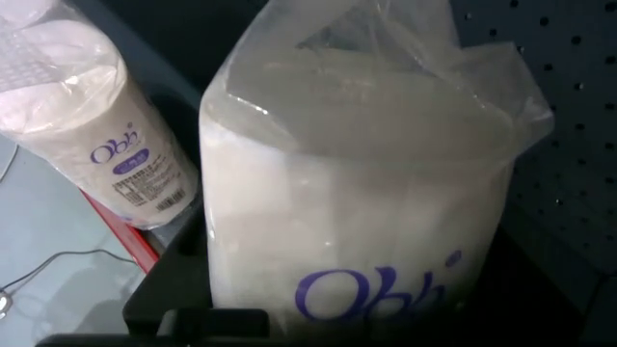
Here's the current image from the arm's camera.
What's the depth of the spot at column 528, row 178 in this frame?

312mm

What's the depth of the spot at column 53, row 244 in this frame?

1151mm

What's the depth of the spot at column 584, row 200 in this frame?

283mm

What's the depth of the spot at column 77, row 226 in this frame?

1168mm

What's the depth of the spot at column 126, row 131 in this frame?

187mm

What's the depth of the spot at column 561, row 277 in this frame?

313mm

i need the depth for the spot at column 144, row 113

197mm

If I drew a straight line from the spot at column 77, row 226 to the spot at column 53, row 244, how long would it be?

96mm

